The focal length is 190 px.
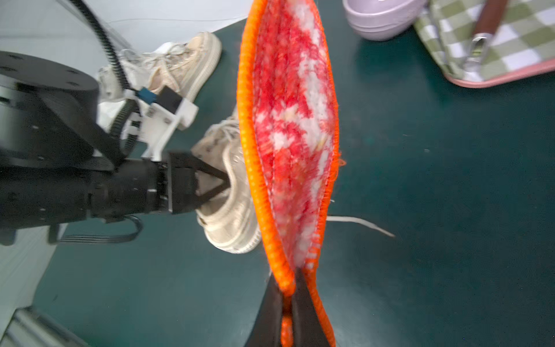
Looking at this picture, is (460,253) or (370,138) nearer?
(460,253)

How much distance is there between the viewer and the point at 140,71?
1.448 feet

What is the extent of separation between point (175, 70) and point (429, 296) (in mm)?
572

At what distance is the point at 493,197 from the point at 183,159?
327 millimetres

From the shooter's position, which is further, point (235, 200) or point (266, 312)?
point (235, 200)

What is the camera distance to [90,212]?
0.18 meters

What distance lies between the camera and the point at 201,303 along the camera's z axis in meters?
0.28

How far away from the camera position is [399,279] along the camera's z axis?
0.658ft

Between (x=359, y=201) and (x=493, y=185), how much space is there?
130 mm

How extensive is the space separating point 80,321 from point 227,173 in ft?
1.35

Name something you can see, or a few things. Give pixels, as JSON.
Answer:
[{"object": "orange-edged red-and-white woven insole", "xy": [294, 135]}]

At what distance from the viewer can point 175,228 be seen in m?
0.35

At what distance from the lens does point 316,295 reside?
8.7 centimetres

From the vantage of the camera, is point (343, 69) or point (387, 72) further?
point (343, 69)

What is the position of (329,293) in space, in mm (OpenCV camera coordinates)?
(57, 130, 221)

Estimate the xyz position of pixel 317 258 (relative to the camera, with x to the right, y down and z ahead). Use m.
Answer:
(0.018, 0.038, 0.091)

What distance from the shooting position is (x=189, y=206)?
216 mm

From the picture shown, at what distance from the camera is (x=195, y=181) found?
0.22 m
